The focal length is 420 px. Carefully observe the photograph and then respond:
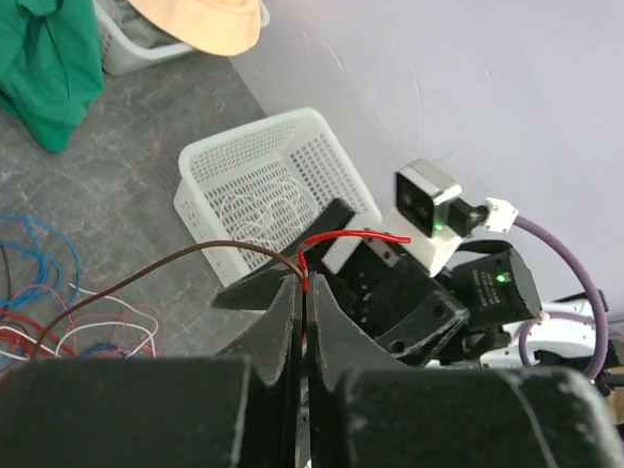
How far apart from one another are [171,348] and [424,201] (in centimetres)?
38.7

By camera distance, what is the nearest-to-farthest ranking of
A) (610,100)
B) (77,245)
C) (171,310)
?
(77,245), (171,310), (610,100)

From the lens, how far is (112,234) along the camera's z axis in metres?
0.519

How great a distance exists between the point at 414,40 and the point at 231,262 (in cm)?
46.4

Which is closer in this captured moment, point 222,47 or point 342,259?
point 342,259

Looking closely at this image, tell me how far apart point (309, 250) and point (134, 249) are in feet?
1.033

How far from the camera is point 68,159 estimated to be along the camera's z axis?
51.2cm

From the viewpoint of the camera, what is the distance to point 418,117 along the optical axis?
73.3 cm

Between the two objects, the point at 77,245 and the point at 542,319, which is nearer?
the point at 542,319

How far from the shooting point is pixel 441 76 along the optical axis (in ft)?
2.240

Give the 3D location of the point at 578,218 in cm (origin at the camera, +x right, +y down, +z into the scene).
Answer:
(43.8, -2.6, 68.8)

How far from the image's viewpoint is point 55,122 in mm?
472

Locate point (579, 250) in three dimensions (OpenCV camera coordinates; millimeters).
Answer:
(454, 28, 710)

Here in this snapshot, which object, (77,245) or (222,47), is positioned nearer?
(77,245)

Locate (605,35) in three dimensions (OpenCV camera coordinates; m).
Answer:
(0.397, -0.269, 0.562)

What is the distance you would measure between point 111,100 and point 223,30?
191mm

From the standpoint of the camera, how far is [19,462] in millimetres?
29

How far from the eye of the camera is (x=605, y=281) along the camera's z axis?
714mm

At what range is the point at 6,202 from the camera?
44.8cm

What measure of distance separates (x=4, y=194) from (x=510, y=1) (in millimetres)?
699

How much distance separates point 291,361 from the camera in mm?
77

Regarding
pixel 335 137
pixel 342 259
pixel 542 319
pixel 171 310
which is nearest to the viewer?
pixel 342 259

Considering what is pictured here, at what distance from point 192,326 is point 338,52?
52.6cm
